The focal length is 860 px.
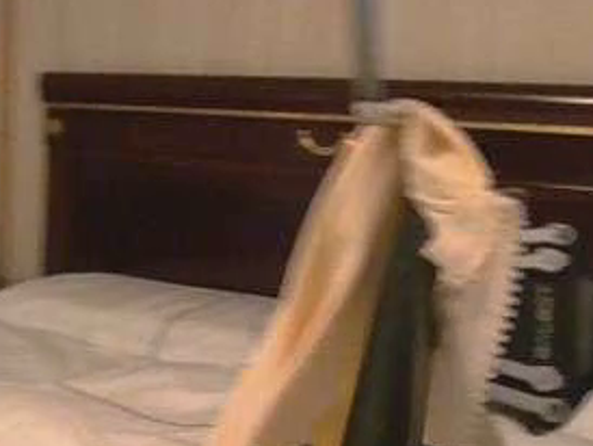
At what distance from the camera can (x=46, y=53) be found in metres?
2.47

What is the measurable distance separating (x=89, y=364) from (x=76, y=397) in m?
0.27

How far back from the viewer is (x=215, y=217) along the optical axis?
2154mm

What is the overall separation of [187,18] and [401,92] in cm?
64.3

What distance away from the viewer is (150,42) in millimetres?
2297

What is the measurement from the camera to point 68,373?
1360 millimetres

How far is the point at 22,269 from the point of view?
2.54 m

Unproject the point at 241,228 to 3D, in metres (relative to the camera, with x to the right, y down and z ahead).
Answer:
(-0.135, 0.016, 2.121)

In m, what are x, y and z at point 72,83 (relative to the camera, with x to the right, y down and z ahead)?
(-0.600, -0.372, 2.330)

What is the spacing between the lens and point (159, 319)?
5.931ft

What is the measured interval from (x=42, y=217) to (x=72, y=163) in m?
0.18

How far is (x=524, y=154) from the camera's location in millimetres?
1782

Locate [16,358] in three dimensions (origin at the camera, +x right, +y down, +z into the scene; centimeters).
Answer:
(-47.0, 22.9, 143.0)

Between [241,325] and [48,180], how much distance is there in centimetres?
90.8

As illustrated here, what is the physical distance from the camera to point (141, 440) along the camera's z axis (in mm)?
1044

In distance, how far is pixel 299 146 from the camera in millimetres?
2030
